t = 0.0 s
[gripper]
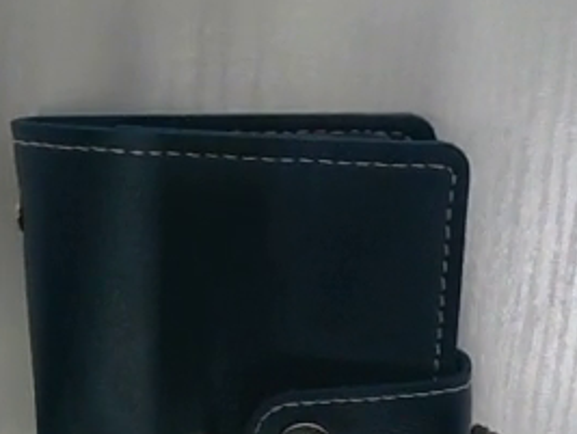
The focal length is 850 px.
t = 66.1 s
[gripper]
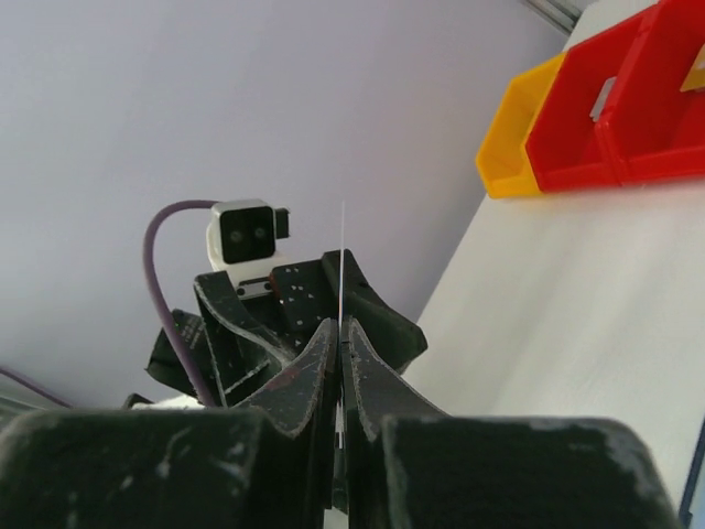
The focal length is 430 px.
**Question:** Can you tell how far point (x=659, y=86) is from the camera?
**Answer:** about 42.4 cm

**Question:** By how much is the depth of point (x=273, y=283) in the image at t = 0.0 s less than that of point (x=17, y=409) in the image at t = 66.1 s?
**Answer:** 54.9 cm

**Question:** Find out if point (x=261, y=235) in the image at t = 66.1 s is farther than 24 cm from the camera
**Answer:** yes

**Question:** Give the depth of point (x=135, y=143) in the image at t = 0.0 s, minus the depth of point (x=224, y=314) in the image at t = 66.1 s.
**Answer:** -10.9 cm

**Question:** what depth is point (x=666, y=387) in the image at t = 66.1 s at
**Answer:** about 34.0 cm

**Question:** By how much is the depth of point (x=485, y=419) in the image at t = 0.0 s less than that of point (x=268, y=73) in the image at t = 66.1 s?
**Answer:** 52.6 cm

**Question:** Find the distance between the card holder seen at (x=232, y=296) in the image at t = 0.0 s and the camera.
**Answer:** about 14.7 cm

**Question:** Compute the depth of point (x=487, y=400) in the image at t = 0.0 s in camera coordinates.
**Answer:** about 16.2 cm

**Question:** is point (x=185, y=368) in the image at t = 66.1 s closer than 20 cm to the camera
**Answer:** no

